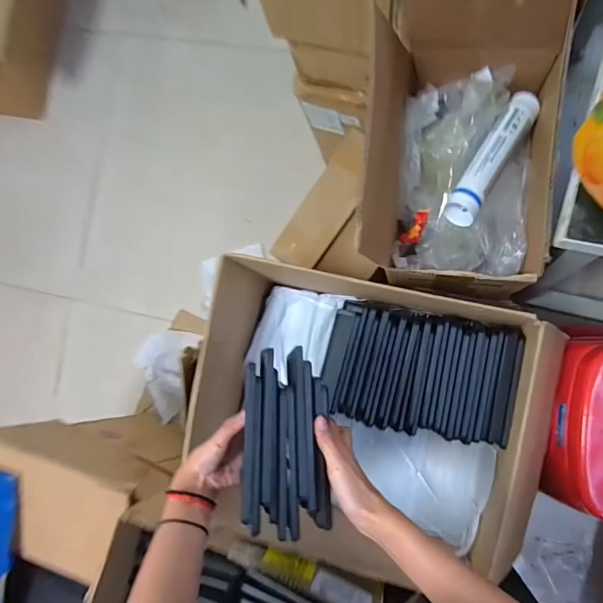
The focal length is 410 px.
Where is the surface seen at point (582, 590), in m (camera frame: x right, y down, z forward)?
(0.685, 0.704, 0.832)

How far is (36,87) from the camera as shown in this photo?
1380 millimetres

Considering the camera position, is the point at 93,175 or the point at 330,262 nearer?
the point at 330,262

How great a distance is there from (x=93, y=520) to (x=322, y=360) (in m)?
0.474

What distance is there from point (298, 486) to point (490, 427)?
0.304 meters

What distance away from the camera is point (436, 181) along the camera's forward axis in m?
0.683

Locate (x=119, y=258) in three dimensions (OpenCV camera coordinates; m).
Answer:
(-0.556, -0.114, 1.414)

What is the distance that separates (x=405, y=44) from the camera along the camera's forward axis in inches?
24.28

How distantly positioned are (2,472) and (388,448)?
61.6 cm

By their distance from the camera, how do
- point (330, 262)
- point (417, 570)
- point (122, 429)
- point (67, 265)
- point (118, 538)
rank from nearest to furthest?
point (417, 570) → point (118, 538) → point (330, 262) → point (122, 429) → point (67, 265)

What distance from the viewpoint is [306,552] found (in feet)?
1.973

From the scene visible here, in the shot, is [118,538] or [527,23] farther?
[118,538]

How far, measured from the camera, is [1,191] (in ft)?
4.554

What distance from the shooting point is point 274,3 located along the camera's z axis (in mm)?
695

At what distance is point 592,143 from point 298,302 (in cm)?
52.4

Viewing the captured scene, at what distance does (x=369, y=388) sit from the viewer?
24.21 inches

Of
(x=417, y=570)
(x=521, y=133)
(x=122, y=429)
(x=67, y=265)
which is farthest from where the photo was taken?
(x=67, y=265)

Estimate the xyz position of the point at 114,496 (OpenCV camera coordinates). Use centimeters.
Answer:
(-32.2, 35.0, 72.4)

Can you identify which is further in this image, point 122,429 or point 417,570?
point 122,429

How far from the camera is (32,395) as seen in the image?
135.9cm

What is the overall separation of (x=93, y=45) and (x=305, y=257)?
3.416ft

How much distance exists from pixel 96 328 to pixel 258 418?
3.781 ft

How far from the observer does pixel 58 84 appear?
4.697 feet
